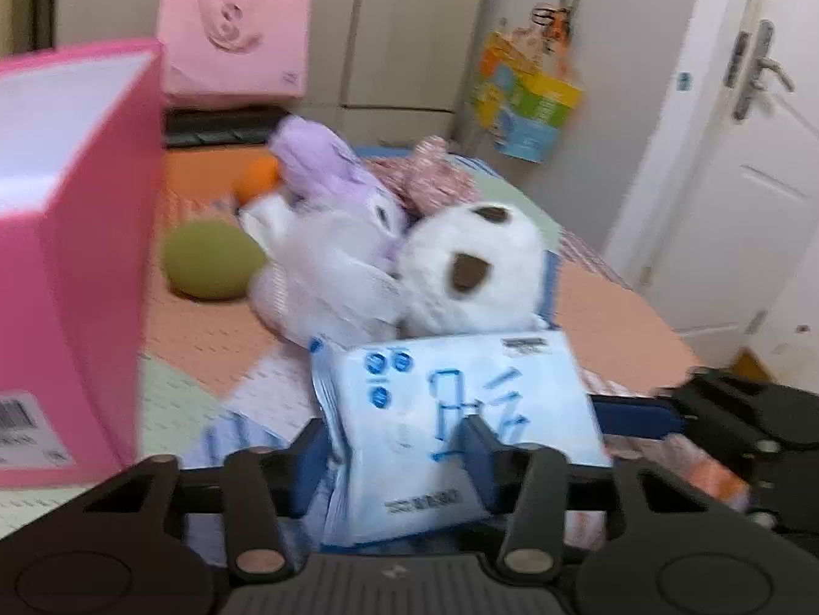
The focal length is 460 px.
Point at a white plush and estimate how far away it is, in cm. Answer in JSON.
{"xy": [445, 243], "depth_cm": 20.0}
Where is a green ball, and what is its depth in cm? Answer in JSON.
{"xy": [210, 260], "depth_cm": 21.0}
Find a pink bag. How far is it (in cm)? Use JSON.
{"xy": [234, 44], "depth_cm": 75.2}
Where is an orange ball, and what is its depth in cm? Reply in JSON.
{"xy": [261, 177], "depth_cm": 27.3}
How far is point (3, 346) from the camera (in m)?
0.085
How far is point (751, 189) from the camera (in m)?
0.770
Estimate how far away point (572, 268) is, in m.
0.329
